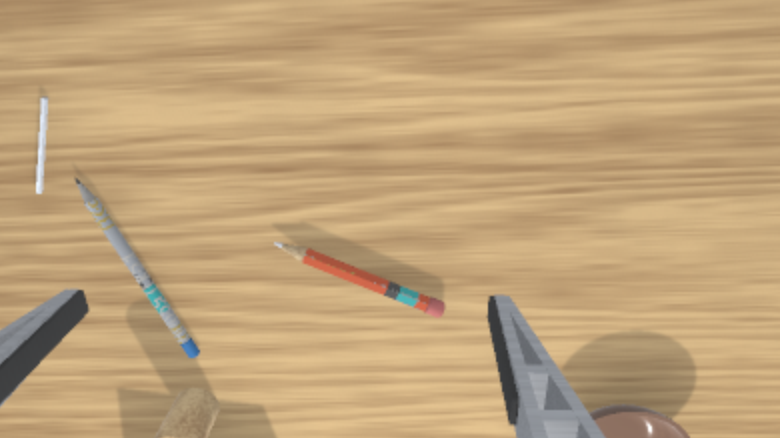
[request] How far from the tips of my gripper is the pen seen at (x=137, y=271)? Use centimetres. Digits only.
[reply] 21.2
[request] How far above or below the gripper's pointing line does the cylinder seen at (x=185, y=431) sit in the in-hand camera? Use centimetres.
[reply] down 17.9
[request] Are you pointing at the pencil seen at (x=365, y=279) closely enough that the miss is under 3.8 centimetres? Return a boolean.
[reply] False
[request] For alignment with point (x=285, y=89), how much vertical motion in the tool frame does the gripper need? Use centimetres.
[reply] up 2.4
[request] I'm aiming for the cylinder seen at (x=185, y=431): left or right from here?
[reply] left
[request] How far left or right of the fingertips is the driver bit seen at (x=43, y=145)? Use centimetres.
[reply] left 16.6
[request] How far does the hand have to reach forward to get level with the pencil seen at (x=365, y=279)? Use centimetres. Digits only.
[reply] 14.6
